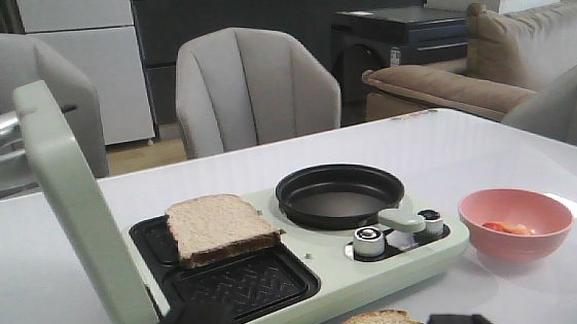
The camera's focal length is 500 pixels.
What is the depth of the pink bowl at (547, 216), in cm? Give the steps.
True size ≈ 12.3 cm
Edges: (466, 224), (571, 224)
Size in pixels = 571 − 466 = 105 px
Distance = focal length × true size ÷ size in pixels = 500 × 12.3 ÷ 105 = 58.6 cm
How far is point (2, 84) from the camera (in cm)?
148.7
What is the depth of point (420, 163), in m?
0.926
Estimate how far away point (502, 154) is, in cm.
95.3
